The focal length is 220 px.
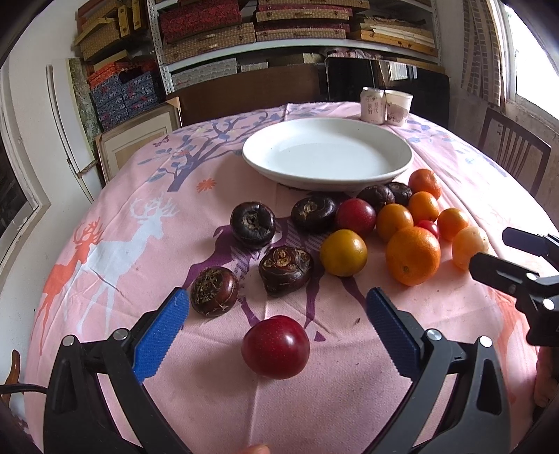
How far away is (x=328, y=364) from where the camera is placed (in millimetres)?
117

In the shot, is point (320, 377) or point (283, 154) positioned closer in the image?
point (320, 377)

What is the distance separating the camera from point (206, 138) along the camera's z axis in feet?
1.561

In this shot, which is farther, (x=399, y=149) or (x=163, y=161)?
(x=163, y=161)

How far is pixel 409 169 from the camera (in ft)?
0.917

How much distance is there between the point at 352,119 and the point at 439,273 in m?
0.466

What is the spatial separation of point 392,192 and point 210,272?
199 millimetres

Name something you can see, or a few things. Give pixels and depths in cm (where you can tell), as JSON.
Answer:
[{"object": "pale yellow fruit", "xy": [469, 246]}, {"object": "empty white plate", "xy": [326, 155], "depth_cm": 32.1}, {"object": "red plum", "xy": [275, 346], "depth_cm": 9.7}]

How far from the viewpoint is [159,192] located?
31.3cm

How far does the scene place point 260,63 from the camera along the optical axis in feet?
3.216

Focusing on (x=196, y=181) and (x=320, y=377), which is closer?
(x=320, y=377)

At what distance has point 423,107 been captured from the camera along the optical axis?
1.012m

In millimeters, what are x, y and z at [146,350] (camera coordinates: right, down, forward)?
(-49, 45, 60)

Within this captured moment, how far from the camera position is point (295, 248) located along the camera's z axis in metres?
0.171

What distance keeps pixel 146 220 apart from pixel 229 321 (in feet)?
0.651

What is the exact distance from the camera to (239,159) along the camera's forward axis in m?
0.352

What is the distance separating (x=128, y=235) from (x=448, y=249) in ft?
1.236

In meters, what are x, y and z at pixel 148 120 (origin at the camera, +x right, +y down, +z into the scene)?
(-0.756, -0.646, 0.983)
